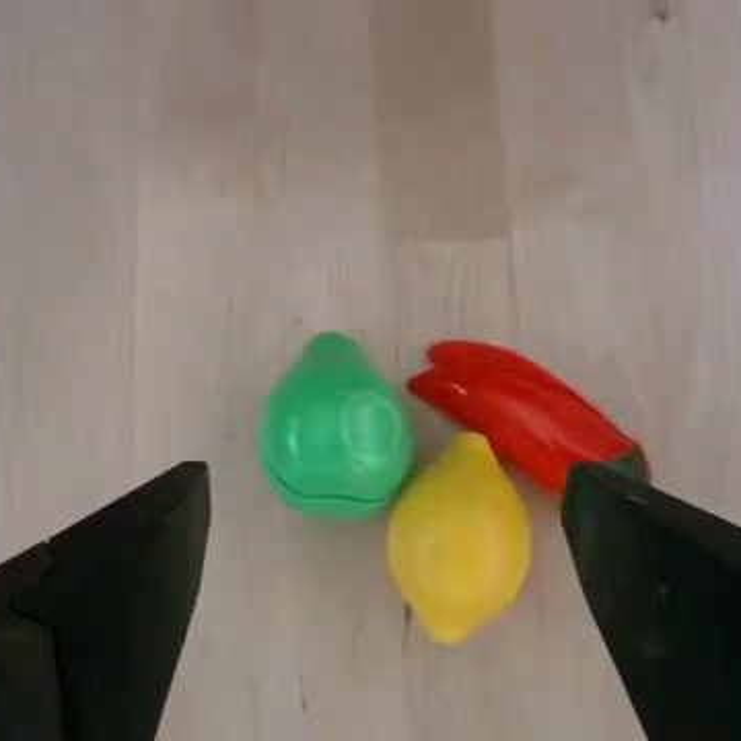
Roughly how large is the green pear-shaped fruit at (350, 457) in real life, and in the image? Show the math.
Physical size ≈ 4.9 cm
Endpoints: (283, 377), (389, 503)
Size in the image = √((389 − 283)² + (503 − 377)²) = 165 px
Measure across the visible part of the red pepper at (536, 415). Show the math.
Physical size ≈ 3.0 cm
Endpoints: (505, 458), (561, 382)
Size in the image = √((561 − 505)² + (458 − 382)²) = 94 px
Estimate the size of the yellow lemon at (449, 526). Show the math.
Physical size ≈ 4.4 cm
Endpoints: (417, 478), (504, 608)
Size in the image = √((504 − 417)² + (608 − 478)²) = 156 px
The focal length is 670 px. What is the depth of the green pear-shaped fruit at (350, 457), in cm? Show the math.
Distance from the camera = focal length × physical size / size in the image = 670 × 4.9 / 165 = 19.9 cm
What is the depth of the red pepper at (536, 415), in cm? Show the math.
Distance from the camera = focal length × physical size / size in the image = 670 × 3.0 / 94 = 21.4 cm
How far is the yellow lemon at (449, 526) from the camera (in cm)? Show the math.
Distance from the camera = focal length × physical size / size in the image = 670 × 4.4 / 156 = 18.9 cm
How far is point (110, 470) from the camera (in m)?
0.23
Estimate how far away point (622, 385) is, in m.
0.23
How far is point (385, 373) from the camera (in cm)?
23.3
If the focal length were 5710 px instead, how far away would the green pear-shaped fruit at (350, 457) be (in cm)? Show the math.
Distance from the camera = focal length × physical size / size in the image = 5710 × 4.9 / 165 = 169.6 cm
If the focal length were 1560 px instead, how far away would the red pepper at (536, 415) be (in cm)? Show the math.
Distance from the camera = focal length × physical size / size in the image = 1560 × 3.0 / 94 = 49.8 cm
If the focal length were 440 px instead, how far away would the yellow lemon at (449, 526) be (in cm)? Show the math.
Distance from the camera = focal length × physical size / size in the image = 440 × 4.4 / 156 = 12.4 cm
